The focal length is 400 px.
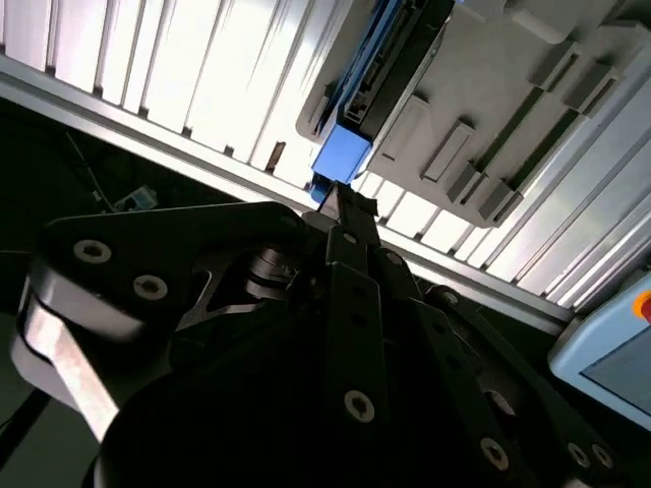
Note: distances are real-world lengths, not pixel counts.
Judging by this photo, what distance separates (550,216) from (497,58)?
6.34 inches

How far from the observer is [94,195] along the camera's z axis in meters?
1.28

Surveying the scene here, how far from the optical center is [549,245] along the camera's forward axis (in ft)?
1.31

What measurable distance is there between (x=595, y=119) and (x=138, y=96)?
0.39m

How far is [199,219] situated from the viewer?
9.6cm

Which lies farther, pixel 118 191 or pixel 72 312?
pixel 118 191

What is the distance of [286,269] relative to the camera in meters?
0.11

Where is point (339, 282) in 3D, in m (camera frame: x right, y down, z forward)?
(0.004, 0.009, 0.095)

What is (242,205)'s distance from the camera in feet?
0.36

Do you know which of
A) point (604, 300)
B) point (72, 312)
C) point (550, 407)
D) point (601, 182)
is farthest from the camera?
point (604, 300)

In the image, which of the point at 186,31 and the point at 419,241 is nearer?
the point at 186,31

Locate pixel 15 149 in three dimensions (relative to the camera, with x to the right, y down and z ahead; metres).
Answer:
(-0.942, -0.281, 1.217)

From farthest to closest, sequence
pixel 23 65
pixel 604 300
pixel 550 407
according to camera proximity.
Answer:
1. pixel 604 300
2. pixel 23 65
3. pixel 550 407

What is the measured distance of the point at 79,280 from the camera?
0.07 m

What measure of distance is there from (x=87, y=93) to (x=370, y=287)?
0.35m

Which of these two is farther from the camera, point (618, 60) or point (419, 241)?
point (419, 241)

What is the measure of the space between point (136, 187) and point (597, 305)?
1.24 metres

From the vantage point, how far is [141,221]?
8.6cm

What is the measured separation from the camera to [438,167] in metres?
0.34

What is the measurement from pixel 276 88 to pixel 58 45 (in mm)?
178

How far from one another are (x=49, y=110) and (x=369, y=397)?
1.308 ft

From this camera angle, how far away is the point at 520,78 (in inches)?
12.34

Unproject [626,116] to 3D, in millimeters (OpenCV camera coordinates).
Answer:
(252, -105, 332)
